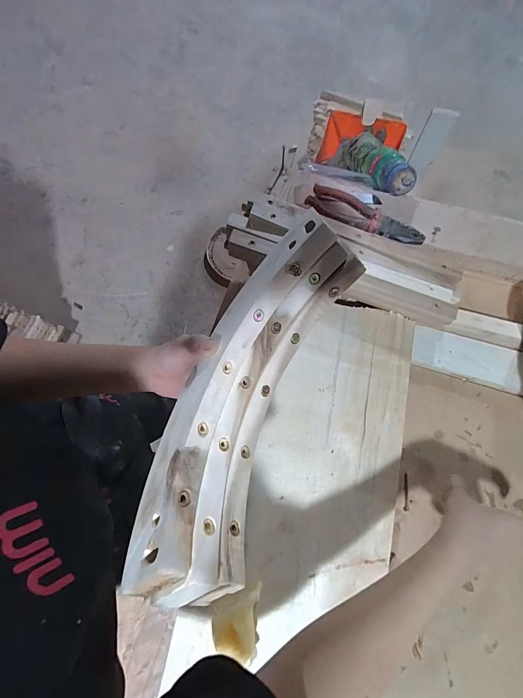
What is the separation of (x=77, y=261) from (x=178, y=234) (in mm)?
490

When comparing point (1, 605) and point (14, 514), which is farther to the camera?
point (14, 514)

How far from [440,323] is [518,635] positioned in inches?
15.45

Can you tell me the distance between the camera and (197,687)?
22.5cm

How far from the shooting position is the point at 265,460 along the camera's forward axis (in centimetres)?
38.7

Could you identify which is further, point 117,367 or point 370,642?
point 117,367

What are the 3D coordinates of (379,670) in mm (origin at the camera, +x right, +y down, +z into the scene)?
(86, 234, 225)

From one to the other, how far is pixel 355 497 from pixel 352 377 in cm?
15.4

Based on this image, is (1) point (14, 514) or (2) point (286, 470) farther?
(2) point (286, 470)

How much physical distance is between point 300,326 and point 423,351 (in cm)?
27.1

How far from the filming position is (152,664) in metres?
0.33

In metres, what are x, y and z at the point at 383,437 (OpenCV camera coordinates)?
(0.163, 0.118, 0.412)

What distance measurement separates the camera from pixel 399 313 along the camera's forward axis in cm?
45.2

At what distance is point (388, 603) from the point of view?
252 mm

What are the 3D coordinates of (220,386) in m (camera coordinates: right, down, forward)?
(-0.032, 0.029, 0.237)

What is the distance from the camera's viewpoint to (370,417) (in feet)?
1.37

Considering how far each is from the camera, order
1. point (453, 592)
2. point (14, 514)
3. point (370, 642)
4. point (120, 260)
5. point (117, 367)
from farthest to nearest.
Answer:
point (120, 260) → point (453, 592) → point (117, 367) → point (370, 642) → point (14, 514)

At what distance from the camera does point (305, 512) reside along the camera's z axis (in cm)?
38.0

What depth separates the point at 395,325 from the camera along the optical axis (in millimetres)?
449

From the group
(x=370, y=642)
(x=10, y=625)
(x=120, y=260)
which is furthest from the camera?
(x=120, y=260)

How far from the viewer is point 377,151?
1.637 ft

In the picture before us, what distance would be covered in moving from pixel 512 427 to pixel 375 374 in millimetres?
206

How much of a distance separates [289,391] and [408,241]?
0.925ft
